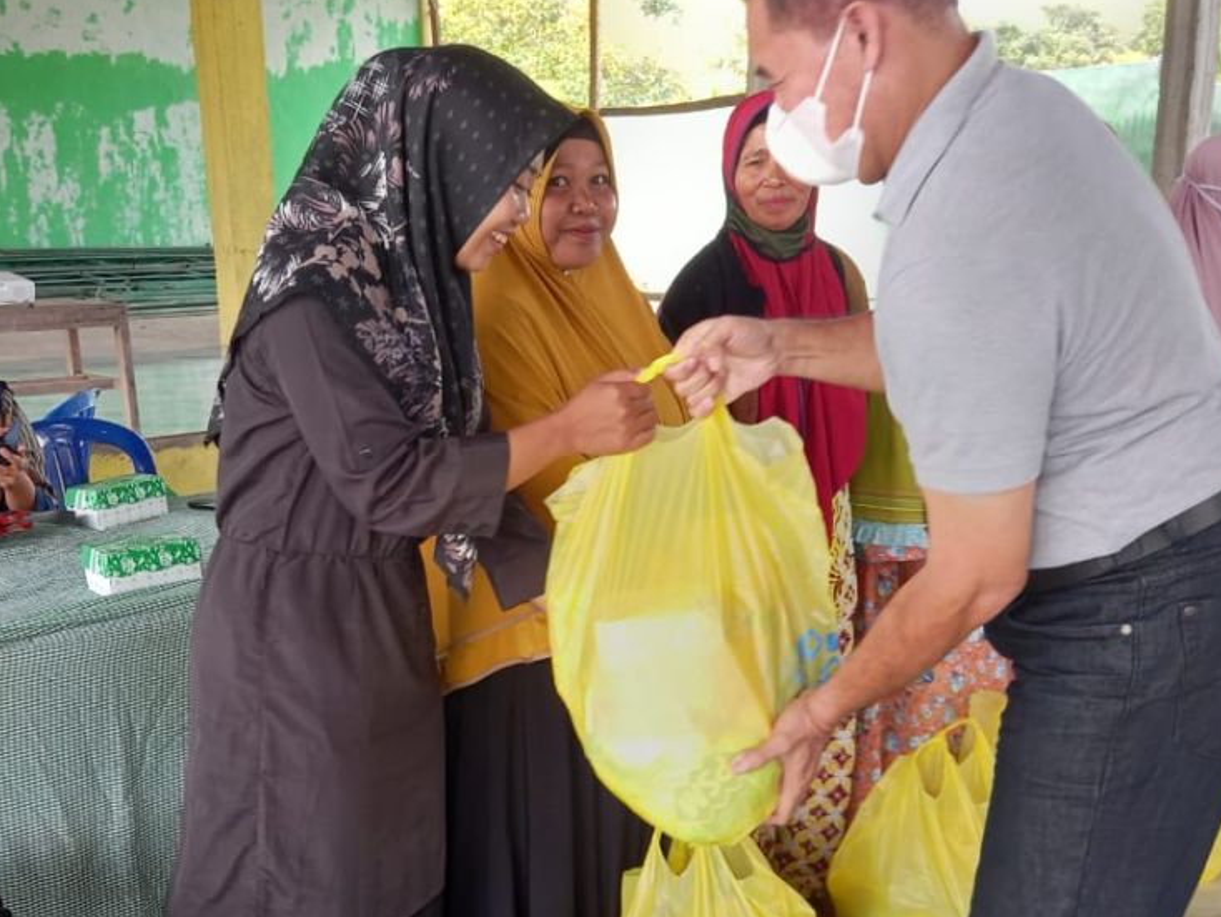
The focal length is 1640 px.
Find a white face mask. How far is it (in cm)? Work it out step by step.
Pixel: (812, 133)
Edges: (805, 183), (840, 20)
Apparent span = sqrt((840 - 805)**2 + (183 - 20)**2) = 167 px
Real span ~ 15.5 cm
Depth = focal length * real span / apparent span = 1640 * 15.5 / 167 = 152.2 cm
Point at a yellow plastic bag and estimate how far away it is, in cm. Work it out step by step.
Pixel: (689, 618)
Edges: (672, 834), (706, 418)
Apparent span = sqrt((706 - 672)**2 + (834 - 418)**2) = 417 px
Real span ~ 45.1 cm
Depth = focal length * real span / apparent span = 1640 * 45.1 / 417 = 177.4 cm
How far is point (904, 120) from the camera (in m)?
1.489
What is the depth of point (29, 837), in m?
1.946
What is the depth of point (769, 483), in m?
1.820
